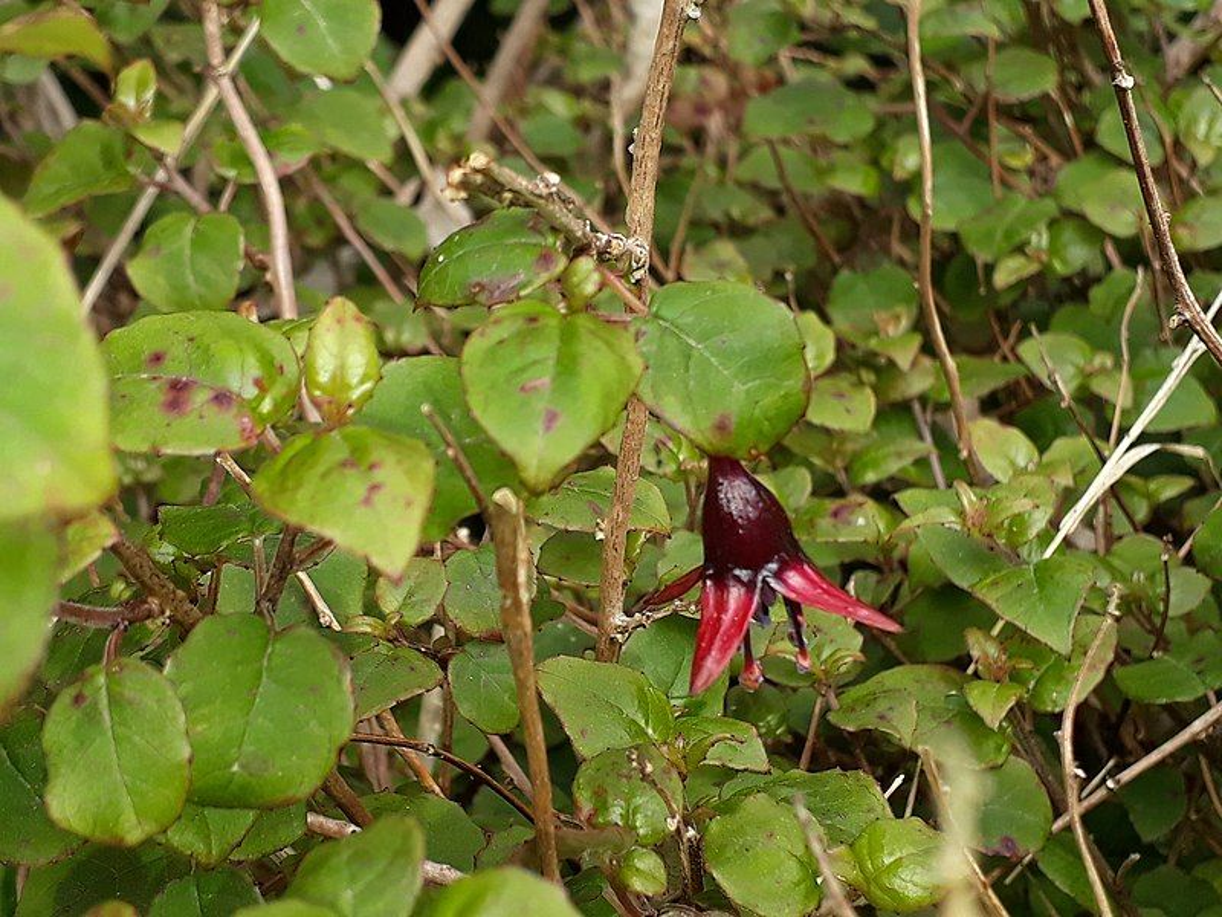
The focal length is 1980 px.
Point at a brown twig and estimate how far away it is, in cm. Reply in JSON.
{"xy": [523, 659], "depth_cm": 18.6}
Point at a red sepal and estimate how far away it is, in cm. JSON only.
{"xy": [827, 595], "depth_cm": 21.1}
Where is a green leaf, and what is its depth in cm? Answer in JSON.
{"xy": [210, 358], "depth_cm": 19.3}
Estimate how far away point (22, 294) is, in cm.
15.0
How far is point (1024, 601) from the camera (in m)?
0.245
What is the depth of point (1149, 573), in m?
0.278
